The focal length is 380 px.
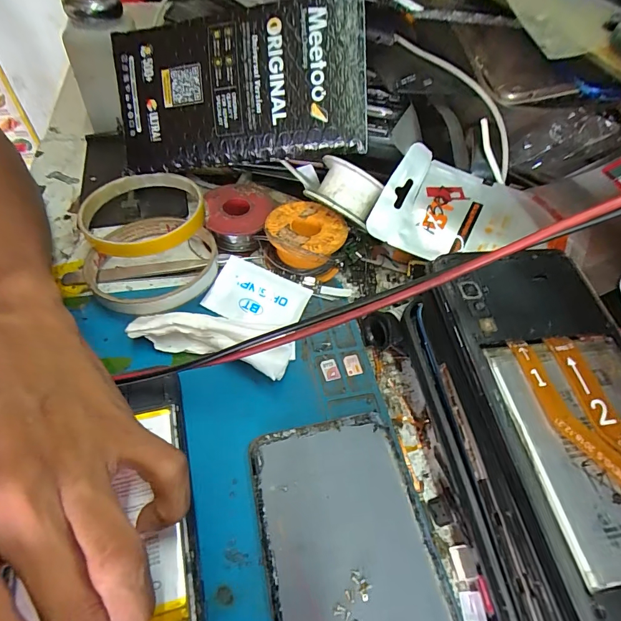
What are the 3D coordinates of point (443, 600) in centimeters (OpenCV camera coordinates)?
(5.4, 11.9, 15.8)

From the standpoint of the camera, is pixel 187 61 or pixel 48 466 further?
pixel 187 61

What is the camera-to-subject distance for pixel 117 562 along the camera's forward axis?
0.358 ft

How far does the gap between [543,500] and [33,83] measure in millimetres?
1552

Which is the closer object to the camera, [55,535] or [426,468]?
[55,535]

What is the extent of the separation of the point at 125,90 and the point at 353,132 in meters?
0.166

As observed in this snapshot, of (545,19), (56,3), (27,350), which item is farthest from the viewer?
(56,3)

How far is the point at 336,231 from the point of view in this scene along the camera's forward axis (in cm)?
24.9

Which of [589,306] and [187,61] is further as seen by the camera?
[187,61]

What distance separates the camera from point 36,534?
11.2 centimetres

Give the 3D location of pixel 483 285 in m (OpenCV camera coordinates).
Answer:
(0.076, -0.011, 0.170)

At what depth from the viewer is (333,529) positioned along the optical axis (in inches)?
6.72

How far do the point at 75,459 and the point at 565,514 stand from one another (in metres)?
0.163

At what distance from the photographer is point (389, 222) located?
0.779ft

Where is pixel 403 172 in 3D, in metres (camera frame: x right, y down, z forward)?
(0.059, -0.088, 0.244)

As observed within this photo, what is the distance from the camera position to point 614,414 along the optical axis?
0.476ft

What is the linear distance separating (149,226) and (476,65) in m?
0.250

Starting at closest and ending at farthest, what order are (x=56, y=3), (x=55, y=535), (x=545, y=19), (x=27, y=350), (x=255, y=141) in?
(x=55, y=535) < (x=27, y=350) < (x=545, y=19) < (x=255, y=141) < (x=56, y=3)

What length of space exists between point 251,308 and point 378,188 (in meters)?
0.111

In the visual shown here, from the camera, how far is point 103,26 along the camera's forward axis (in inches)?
10.84

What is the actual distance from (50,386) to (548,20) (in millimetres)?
260

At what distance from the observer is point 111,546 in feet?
0.363

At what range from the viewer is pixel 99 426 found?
0.143m
